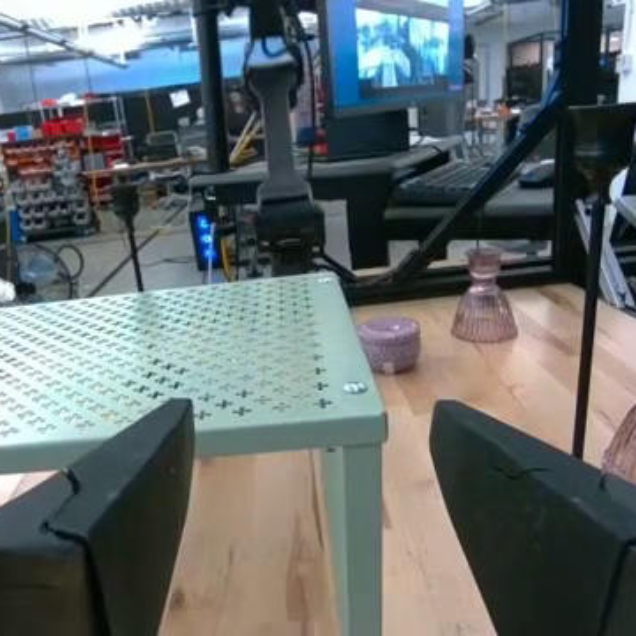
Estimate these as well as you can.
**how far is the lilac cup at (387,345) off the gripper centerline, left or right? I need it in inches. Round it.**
right 4 inches

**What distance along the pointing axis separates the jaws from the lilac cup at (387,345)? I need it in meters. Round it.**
0.39 meters

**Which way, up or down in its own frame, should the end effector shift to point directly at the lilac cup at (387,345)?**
down

